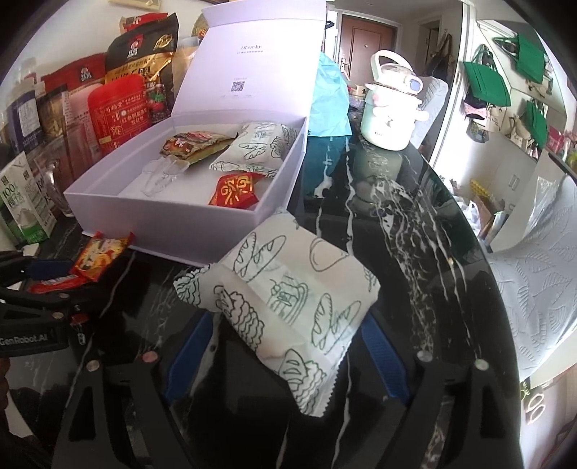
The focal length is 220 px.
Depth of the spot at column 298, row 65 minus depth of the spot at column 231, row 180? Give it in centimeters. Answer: 5.6 centimeters.
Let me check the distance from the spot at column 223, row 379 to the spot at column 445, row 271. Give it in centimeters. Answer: 20.0 centimeters.
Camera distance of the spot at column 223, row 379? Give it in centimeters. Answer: 10.7 centimeters.
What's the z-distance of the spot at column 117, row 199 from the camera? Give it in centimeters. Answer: 12.3 centimeters.
